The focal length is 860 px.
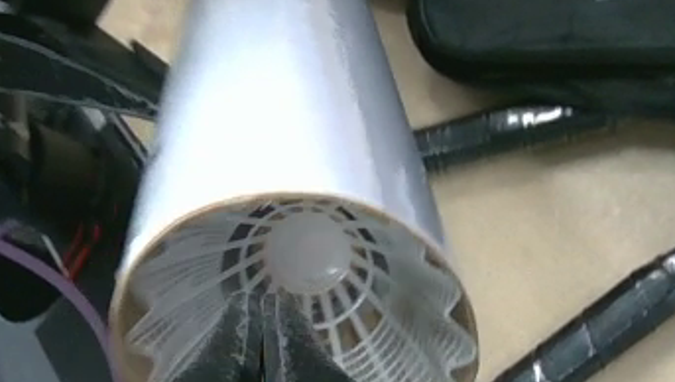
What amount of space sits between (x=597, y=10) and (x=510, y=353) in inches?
6.48

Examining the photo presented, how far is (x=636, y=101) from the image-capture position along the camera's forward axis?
15.28 inches

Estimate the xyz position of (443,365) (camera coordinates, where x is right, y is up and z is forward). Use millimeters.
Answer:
(20, -33, 162)

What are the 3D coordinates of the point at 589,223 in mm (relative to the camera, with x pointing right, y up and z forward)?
(117, -16, 410)

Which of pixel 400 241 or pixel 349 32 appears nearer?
pixel 400 241

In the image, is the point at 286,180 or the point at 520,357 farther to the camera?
the point at 520,357

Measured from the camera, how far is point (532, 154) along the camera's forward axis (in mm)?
435

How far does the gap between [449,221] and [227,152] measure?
30.3cm

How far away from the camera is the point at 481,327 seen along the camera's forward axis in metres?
0.419

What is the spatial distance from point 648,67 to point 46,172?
33.3 centimetres

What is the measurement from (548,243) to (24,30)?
0.265 metres

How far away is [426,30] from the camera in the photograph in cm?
43.6

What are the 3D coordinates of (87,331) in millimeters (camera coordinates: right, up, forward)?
(-160, -90, 532)

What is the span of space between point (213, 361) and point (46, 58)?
0.174 metres

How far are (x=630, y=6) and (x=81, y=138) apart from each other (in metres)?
0.353

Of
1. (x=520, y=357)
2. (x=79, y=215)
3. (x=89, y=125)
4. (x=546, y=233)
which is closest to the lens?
(x=520, y=357)

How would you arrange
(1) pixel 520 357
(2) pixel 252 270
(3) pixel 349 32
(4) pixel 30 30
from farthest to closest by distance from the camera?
1. (1) pixel 520 357
2. (4) pixel 30 30
3. (3) pixel 349 32
4. (2) pixel 252 270

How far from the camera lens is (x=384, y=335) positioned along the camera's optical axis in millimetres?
167

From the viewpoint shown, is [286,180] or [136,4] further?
[136,4]

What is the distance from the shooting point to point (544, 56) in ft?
1.339

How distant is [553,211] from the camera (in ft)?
1.380

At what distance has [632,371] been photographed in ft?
1.255

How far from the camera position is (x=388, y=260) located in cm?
16.0
